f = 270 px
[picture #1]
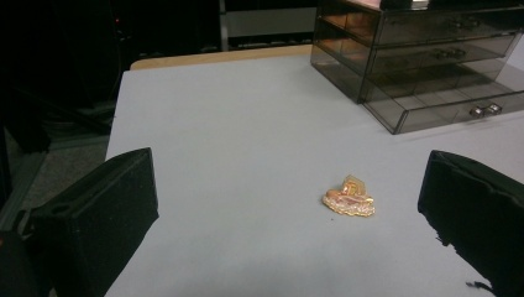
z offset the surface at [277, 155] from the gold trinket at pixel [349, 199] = 5.1 cm
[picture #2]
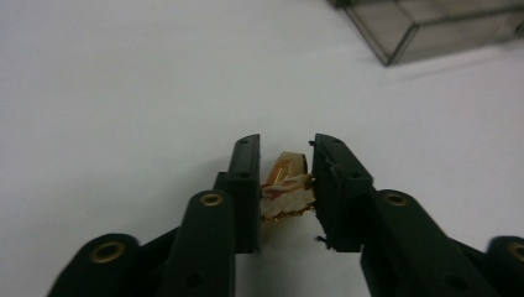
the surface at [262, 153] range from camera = 13.4 cm
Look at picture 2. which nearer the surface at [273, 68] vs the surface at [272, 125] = the surface at [272, 125]
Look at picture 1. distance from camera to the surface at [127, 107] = 32.1 cm
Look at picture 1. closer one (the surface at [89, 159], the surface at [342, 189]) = the surface at [342, 189]
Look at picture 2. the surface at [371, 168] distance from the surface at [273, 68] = 8.3 cm
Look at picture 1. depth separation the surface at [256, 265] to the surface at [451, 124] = 12.9 cm
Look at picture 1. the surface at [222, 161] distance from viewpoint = 25.1 cm
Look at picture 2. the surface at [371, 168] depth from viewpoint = 13.3 cm
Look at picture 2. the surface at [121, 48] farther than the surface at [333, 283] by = 6.4 cm
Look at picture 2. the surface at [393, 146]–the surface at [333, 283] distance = 7.7 cm
